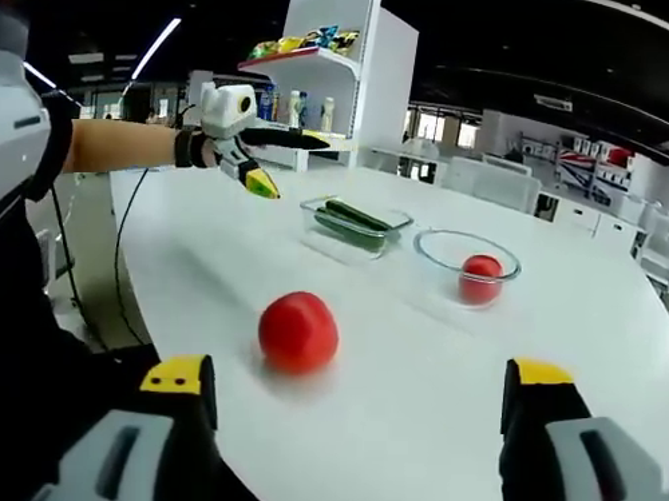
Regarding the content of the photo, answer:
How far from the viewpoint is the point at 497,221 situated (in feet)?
2.581

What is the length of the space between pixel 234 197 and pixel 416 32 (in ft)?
12.652

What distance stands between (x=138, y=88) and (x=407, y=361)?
7878 mm

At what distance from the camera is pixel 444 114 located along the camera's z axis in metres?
5.819

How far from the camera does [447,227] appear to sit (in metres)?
0.674

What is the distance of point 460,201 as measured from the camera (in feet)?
3.250

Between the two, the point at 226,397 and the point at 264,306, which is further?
the point at 264,306

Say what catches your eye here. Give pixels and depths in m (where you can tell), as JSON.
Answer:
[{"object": "round glass bowl", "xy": [467, 263]}, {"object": "loose tomato", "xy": [299, 331], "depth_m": 0.230}, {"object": "tabletop", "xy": [422, 440], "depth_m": 0.187}, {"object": "rectangular glass dish", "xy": [355, 226]}]

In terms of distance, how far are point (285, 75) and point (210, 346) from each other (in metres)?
1.601

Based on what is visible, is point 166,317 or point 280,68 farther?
point 280,68

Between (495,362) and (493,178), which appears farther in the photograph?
(493,178)

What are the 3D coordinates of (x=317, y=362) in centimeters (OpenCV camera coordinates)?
(-1.6, 9.8, 23.3)

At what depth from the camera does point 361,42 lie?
110.7 cm

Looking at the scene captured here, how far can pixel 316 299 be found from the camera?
0.259 metres

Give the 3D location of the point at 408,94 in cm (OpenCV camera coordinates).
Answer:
(98.7, -213.0, 332.8)

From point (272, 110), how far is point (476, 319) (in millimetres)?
1296

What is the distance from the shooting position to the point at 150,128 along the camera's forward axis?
0.338 m

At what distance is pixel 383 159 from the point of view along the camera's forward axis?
11.057ft
